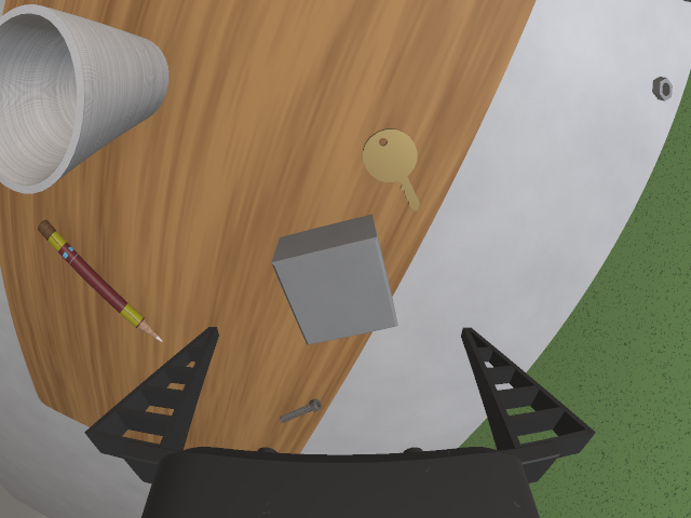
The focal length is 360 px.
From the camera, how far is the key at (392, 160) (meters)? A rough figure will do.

0.17 meters

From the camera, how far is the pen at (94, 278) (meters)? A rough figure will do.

0.19 meters

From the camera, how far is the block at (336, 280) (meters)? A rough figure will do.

0.17 meters

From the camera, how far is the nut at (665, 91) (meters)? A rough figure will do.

0.14 meters

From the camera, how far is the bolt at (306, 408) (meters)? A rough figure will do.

0.25 meters

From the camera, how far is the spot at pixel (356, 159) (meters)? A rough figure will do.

0.17 meters

